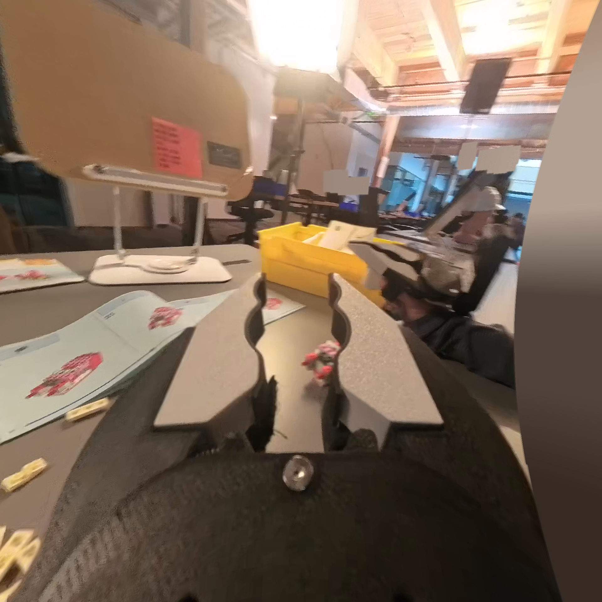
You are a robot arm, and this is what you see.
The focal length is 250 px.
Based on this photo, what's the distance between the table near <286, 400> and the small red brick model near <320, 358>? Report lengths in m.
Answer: From the table near <286, 400> to the small red brick model near <320, 358> it is 0.054 m.
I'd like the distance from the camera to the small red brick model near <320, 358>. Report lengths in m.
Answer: The small red brick model near <320, 358> lies at roughly 0.263 m from the camera.
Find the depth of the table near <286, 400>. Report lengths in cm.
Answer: The table near <286, 400> lies at roughly 24.4 cm from the camera.
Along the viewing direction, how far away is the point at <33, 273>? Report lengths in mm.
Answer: Relative to the camera, the point at <33, 273> sits at a depth of 386 mm.
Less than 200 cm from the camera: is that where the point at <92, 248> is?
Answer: No.
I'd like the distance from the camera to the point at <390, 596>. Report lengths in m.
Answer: The z-distance from the camera to the point at <390, 596> is 0.037 m.
